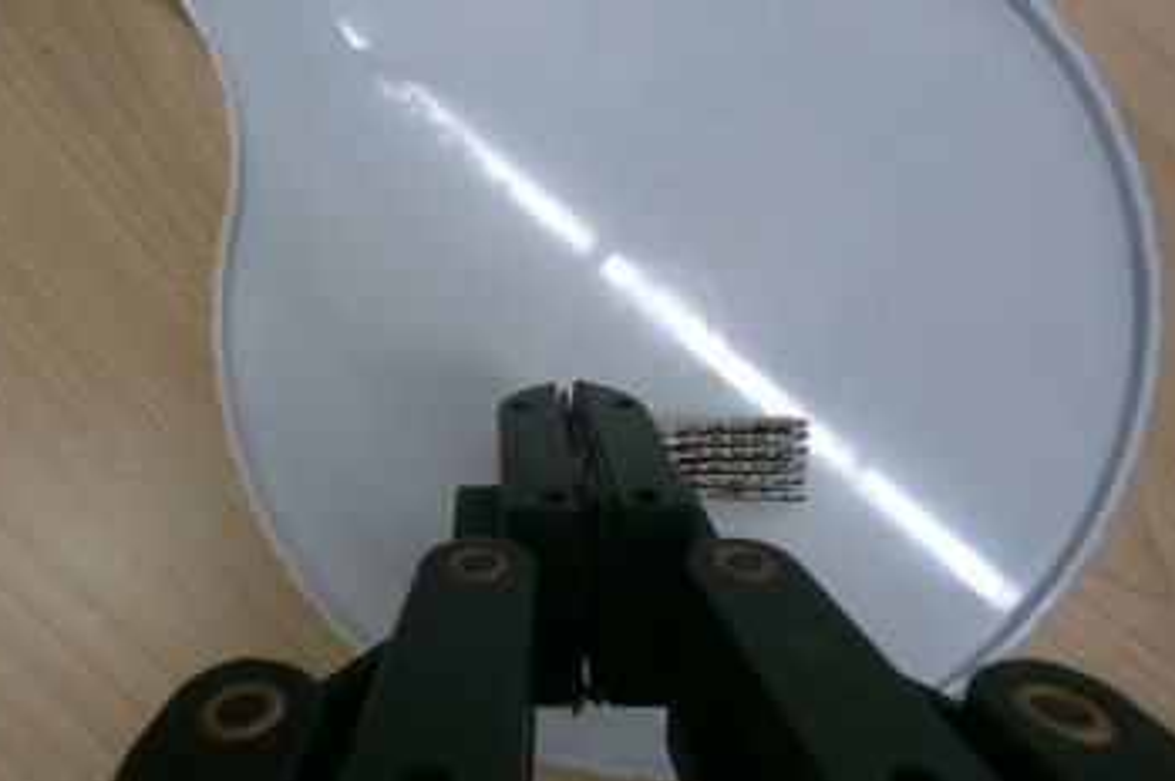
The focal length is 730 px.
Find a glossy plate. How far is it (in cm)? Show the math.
Position in the image: (765, 207)
Endpoints: (220, 345), (1156, 345)
Span in the image = 1156 - 220 = 936 px
Real span ≈ 16.9 cm
Distance = focal length · real span / span in the image = 730 · 16.9 / 936 = 13.2 cm
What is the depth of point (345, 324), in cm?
13.9
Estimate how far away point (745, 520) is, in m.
0.14
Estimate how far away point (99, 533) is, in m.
0.15
